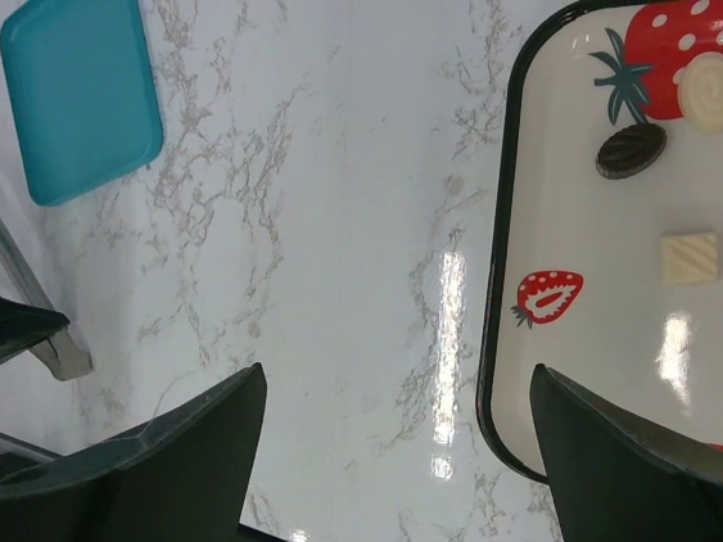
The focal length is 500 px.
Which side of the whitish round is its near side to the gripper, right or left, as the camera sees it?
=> left
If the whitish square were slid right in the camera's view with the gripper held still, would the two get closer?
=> no
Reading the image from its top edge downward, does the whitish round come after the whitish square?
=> no
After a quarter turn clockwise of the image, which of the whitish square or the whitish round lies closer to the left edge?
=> the whitish square
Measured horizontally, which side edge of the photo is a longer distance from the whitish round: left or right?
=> left
